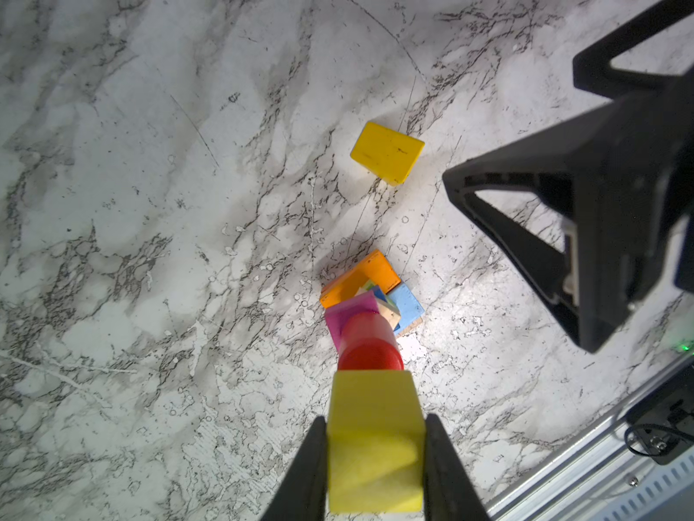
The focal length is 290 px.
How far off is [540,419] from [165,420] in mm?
354

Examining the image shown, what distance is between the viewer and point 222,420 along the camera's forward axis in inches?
10.67

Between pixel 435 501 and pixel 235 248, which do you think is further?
pixel 235 248

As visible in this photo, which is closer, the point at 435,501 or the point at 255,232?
the point at 435,501

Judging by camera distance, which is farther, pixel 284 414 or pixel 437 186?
pixel 284 414

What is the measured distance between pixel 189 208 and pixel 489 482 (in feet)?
1.217

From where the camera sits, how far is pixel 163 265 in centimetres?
24.7

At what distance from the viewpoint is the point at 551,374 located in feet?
0.865

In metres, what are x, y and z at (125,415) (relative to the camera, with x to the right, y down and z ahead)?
(-0.195, 0.128, 0.270)

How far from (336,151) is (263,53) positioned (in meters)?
0.081

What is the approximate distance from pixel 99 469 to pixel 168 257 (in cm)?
20.1

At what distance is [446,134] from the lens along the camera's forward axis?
0.228m

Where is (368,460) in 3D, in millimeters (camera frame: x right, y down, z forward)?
(6, 54, 82)

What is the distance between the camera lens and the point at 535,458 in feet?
0.918

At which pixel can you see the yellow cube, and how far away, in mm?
(374, 446), 81 mm

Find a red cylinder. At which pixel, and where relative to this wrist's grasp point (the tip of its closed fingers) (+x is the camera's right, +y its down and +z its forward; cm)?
(369, 350), offset (0.3, -1.8, 2.8)

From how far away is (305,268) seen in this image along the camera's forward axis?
0.247 metres

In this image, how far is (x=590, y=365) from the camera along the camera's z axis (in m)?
0.262

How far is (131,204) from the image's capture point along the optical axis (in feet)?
0.782
